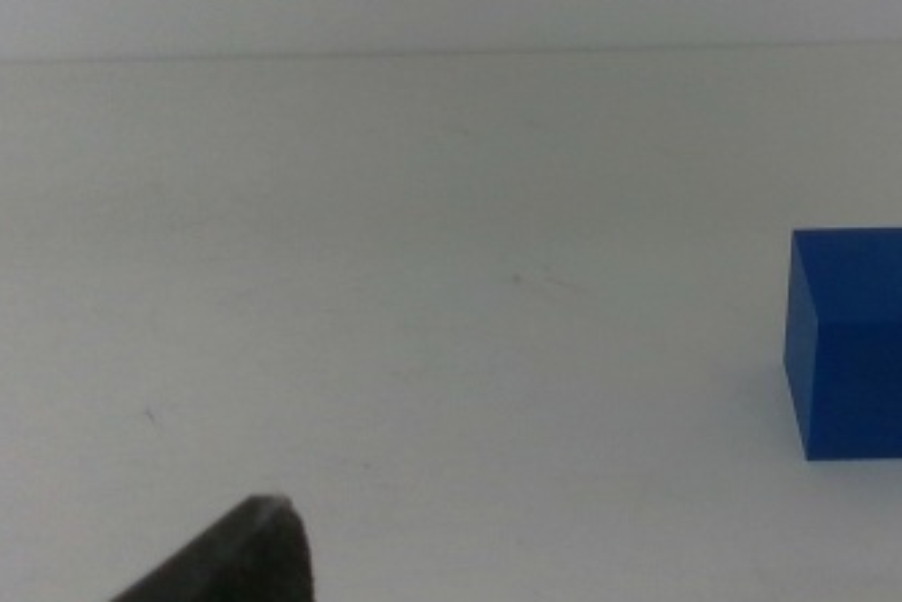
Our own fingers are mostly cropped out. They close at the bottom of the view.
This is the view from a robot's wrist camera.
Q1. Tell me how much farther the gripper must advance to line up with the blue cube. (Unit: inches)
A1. 8.3

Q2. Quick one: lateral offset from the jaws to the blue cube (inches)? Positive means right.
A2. 2.7

